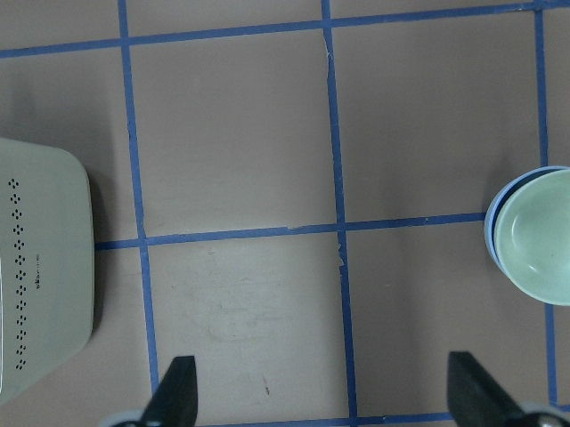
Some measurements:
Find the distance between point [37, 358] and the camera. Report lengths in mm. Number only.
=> 392
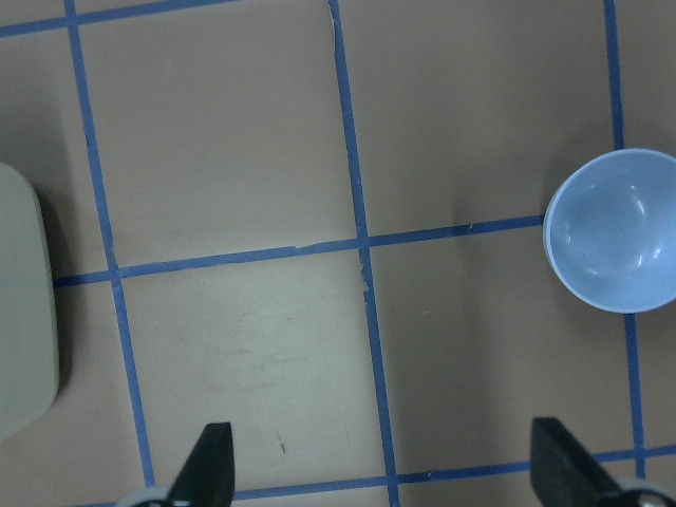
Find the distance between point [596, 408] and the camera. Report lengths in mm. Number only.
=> 470
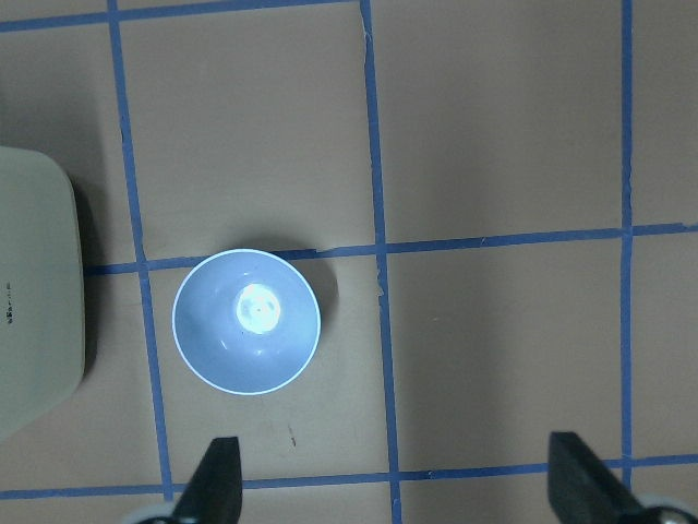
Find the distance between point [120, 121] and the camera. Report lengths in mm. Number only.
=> 495
